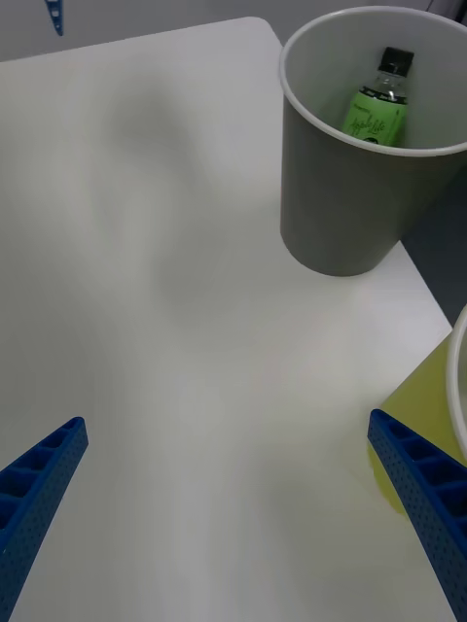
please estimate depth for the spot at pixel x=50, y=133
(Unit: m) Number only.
0.637
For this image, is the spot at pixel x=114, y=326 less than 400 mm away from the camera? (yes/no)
no
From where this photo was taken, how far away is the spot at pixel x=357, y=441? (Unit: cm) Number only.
42.2
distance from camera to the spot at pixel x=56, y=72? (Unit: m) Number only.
0.710
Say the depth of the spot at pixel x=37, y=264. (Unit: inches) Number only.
20.5
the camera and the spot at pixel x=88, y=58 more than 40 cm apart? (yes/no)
yes
